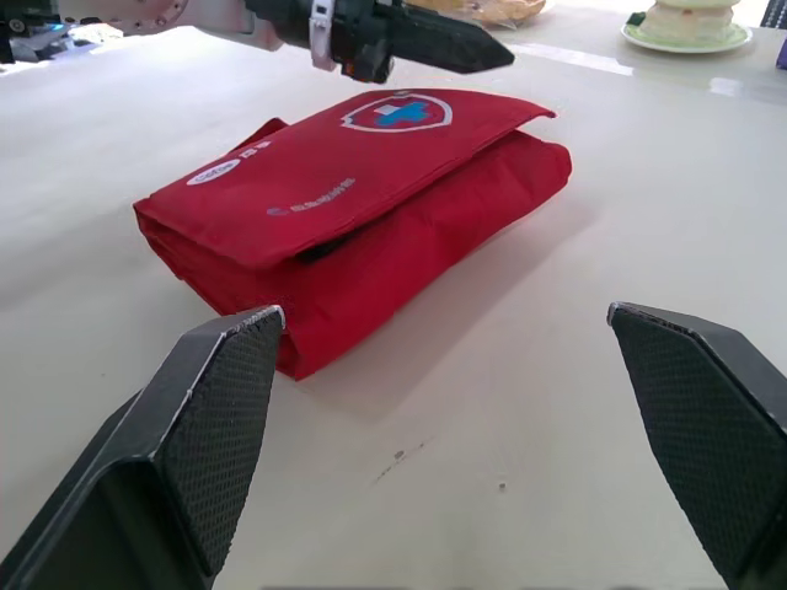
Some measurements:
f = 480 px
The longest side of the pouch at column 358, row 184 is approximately 19.4 cm.
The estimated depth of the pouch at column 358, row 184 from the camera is 21.5 cm.
